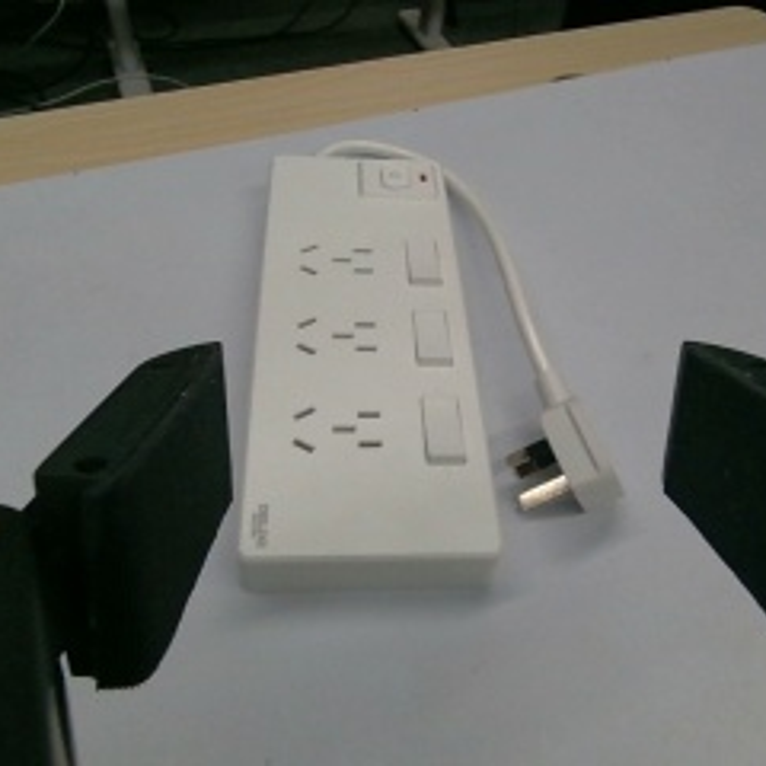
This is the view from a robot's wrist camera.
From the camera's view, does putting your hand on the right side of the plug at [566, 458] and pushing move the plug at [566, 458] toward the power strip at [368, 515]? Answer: Yes
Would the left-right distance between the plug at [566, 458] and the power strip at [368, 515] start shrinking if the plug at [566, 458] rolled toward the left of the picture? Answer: Yes
